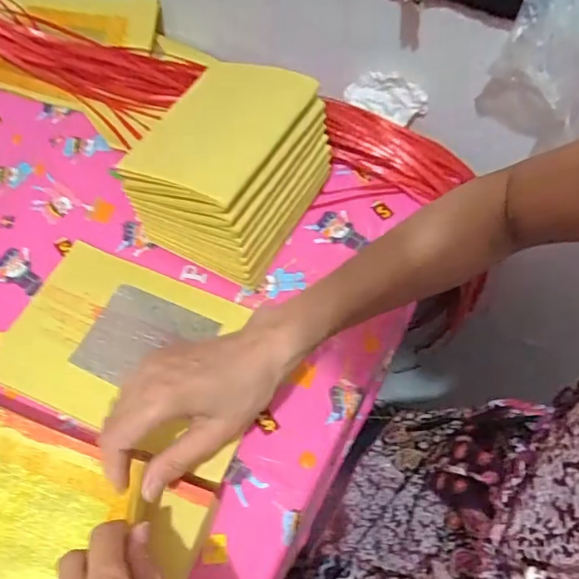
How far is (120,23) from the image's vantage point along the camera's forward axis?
0.689m

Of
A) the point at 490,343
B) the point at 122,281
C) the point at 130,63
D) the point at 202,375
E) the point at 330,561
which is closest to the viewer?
the point at 202,375

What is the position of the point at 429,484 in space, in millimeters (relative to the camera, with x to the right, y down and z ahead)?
(127, 181, 493)

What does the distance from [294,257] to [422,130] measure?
0.667ft

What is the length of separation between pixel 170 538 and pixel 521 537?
227 mm

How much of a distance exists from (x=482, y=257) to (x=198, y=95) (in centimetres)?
27.7

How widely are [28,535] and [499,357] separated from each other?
720 millimetres

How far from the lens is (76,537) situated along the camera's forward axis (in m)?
0.339

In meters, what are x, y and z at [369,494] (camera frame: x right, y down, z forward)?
(0.083, 0.217, 0.555)

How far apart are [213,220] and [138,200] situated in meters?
0.086

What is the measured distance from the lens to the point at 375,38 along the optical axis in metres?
0.569

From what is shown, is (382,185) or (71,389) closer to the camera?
(71,389)

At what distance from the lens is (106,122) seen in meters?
0.605

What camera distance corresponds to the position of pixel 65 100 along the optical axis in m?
0.623

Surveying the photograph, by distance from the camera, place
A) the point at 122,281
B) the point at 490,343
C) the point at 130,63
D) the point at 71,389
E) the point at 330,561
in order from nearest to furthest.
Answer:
the point at 71,389
the point at 122,281
the point at 330,561
the point at 130,63
the point at 490,343

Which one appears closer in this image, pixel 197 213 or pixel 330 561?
pixel 197 213

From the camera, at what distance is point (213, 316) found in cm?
47.5

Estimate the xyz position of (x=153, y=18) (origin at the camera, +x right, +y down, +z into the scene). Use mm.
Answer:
(-166, -319, 675)

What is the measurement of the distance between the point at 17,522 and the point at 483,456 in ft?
1.230

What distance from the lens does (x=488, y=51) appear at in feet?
1.745

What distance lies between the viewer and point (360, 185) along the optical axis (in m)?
0.573

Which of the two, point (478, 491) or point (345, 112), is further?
point (345, 112)

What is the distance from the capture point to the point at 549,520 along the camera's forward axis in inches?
11.76
